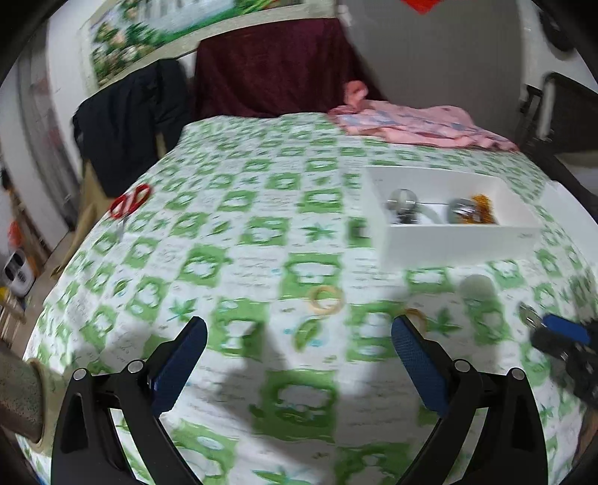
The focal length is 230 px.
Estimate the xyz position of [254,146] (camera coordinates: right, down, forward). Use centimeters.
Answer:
(-8.3, -19.7, 38.2)

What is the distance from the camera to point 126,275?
18.4 centimetres

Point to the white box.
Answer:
[449, 224]

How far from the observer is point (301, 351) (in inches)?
5.18

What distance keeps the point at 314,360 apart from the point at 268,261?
8.8cm

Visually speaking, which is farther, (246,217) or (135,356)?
(246,217)

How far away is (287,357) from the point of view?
0.425ft

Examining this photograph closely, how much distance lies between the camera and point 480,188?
0.203 m

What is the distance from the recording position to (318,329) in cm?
14.1

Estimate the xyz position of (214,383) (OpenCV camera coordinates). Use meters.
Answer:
(-0.052, 0.080, 0.118)

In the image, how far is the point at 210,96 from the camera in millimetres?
499

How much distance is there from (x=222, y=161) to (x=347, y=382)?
361 millimetres

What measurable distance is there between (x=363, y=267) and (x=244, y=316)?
9.6cm

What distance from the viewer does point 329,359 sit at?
4.98 inches

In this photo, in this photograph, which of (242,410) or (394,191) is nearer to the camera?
(242,410)

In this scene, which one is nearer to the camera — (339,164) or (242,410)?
(242,410)

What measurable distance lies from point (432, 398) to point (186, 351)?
100 mm

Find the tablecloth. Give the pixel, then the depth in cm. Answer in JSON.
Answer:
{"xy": [262, 231], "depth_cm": 21.1}

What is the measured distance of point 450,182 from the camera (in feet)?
0.671
